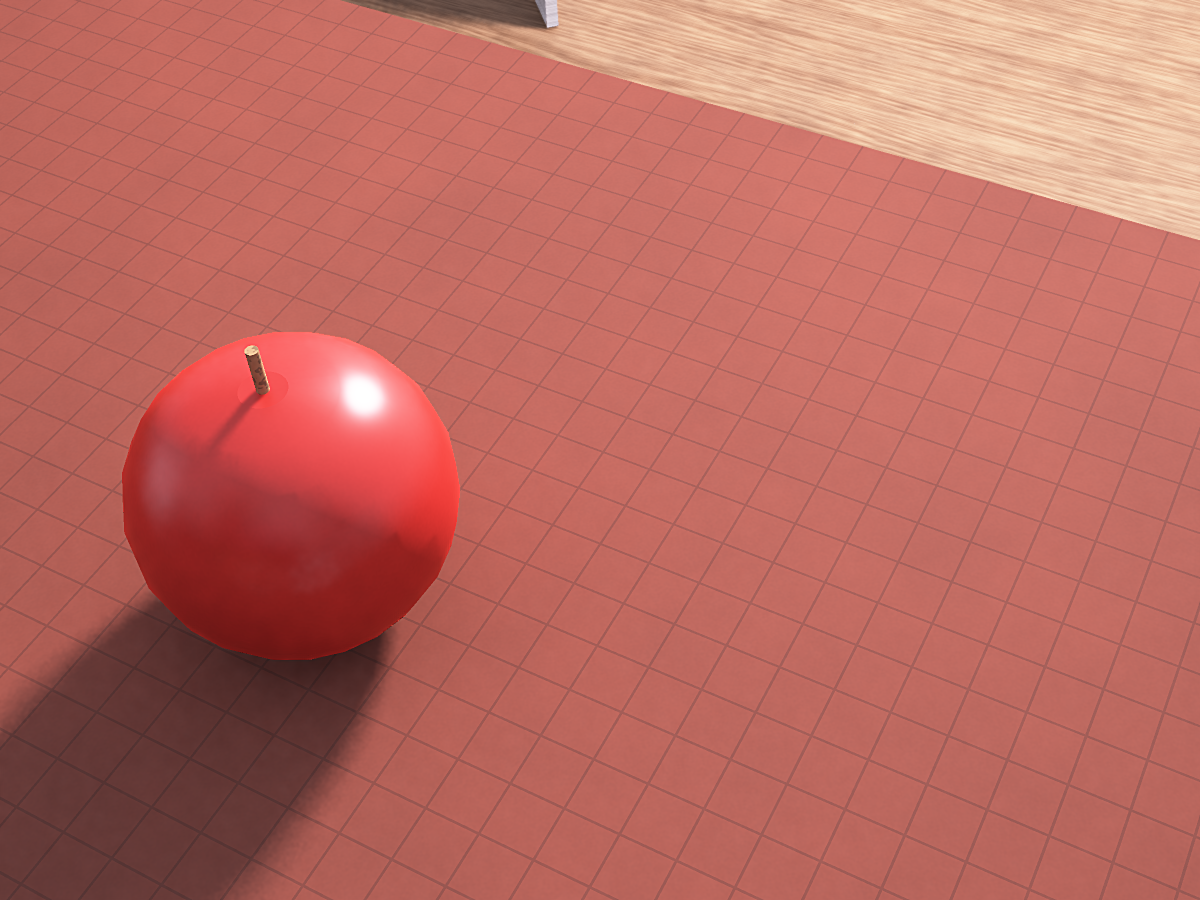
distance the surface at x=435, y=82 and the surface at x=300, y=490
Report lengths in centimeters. 20.6
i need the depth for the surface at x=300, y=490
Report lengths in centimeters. 27.4
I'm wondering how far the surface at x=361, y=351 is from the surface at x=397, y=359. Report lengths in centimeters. 7.3
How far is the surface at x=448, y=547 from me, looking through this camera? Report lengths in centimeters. 30.6
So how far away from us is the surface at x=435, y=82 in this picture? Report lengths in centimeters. 44.6
